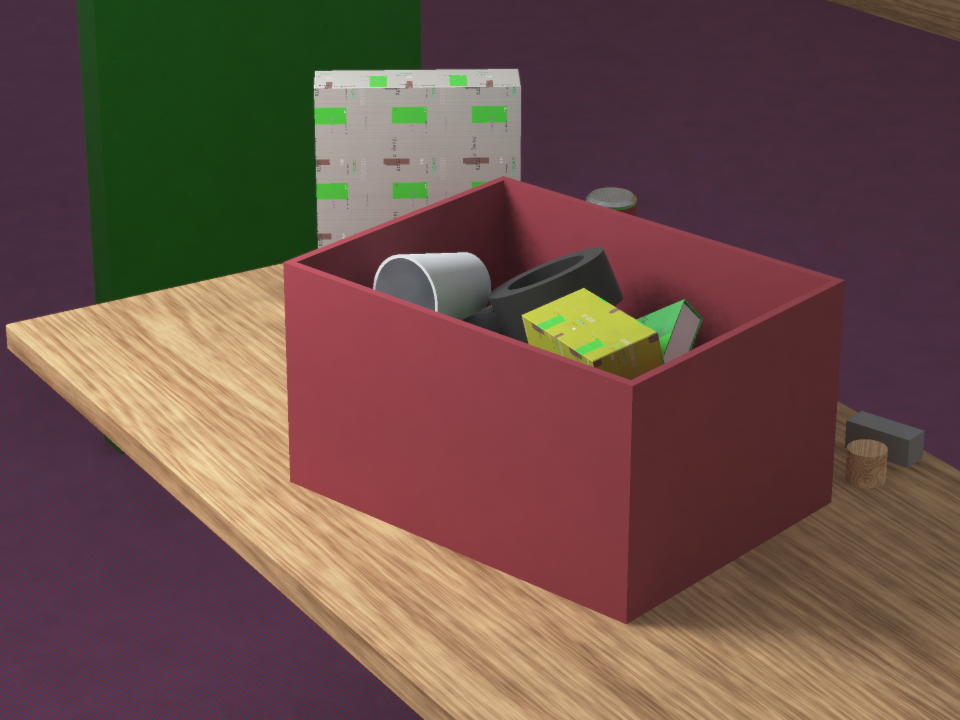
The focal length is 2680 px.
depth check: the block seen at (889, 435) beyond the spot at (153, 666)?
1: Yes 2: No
2
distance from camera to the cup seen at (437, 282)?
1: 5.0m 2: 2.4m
2
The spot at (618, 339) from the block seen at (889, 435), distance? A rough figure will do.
0.4m
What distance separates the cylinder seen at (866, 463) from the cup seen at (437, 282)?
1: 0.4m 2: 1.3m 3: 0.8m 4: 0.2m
1
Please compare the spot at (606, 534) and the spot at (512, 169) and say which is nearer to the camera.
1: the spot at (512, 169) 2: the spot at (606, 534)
2
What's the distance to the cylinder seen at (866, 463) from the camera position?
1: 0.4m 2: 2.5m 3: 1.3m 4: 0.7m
2
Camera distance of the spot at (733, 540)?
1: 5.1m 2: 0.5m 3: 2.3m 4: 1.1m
3
